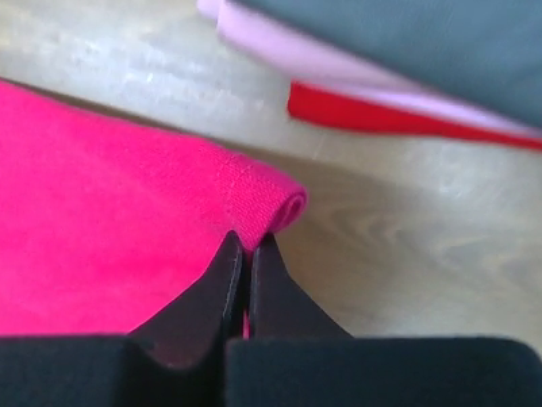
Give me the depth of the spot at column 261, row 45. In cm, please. 20.3 cm
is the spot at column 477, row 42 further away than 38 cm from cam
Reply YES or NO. NO
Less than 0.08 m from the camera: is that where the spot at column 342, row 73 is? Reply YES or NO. NO
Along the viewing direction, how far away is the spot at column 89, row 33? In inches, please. 9.7 in
